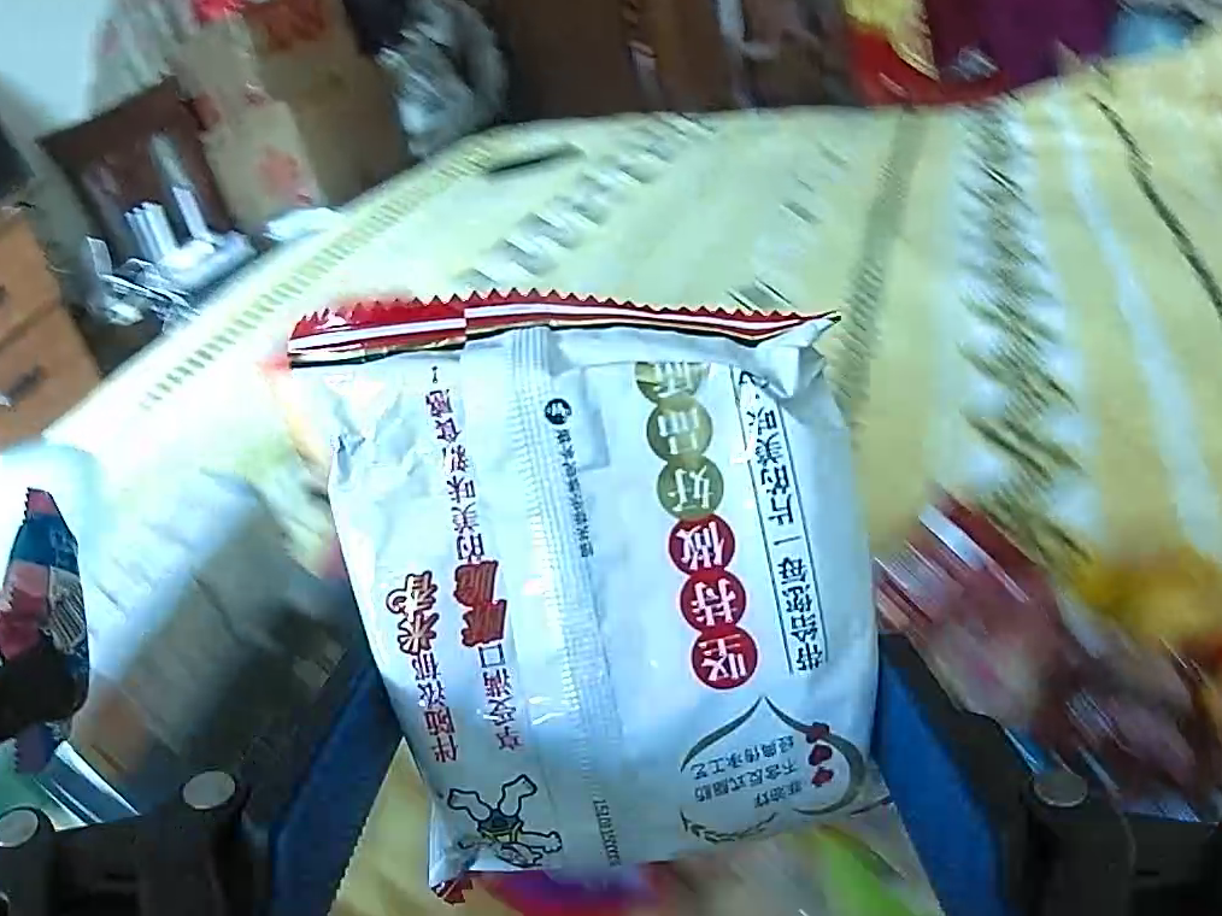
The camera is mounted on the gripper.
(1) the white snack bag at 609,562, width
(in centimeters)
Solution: 7.1
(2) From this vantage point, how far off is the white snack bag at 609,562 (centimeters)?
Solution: 9.6
